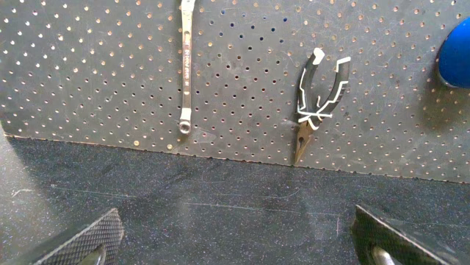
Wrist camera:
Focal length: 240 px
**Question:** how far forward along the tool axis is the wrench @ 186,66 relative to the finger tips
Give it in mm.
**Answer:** Close to 243 millimeters.

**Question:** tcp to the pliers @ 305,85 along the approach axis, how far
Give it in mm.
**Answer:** About 251 millimeters, forward only.

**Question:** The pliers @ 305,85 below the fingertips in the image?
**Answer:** No.

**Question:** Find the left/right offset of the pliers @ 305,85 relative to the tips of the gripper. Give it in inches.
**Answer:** 3.4 inches to the right, more or less.

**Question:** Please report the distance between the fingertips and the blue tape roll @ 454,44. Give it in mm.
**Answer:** 366 millimeters away.

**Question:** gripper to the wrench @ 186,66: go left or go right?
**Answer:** Should be left.

